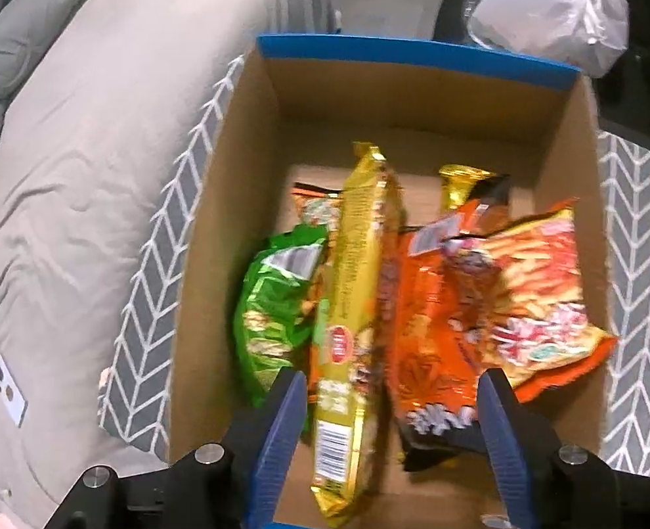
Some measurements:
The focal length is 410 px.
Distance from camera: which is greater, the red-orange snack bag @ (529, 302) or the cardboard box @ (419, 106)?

The cardboard box.

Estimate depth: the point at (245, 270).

Approximately 28.6 cm.

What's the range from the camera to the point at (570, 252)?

Approximately 16.0 cm.

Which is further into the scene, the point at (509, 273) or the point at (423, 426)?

The point at (423, 426).

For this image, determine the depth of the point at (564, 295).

Approximately 15.3 cm.

